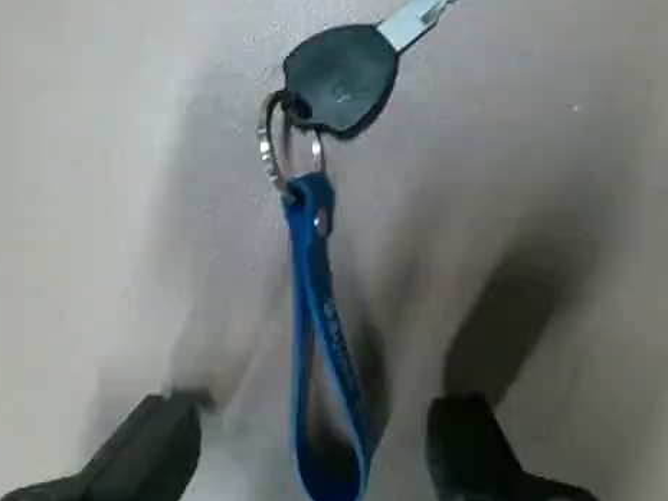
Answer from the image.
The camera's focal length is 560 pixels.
Does the photo show a key? Write 1 for yes and 0 for no.
=> 1
How much distance separates the camera from the blue strap? Answer in millimeters. Answer in a sentence.
=> Along the camera's viewing axis, the blue strap is 150 millimetres out.
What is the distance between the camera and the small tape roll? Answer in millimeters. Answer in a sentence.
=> The camera can't see the small tape roll from here.
